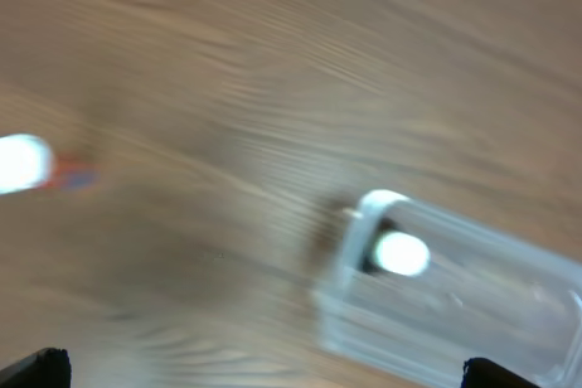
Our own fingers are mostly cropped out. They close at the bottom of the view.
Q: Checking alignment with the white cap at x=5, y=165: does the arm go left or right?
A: Left for the white cap at x=5, y=165.
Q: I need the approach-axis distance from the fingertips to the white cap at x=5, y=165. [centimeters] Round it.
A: That'd be 17 cm.
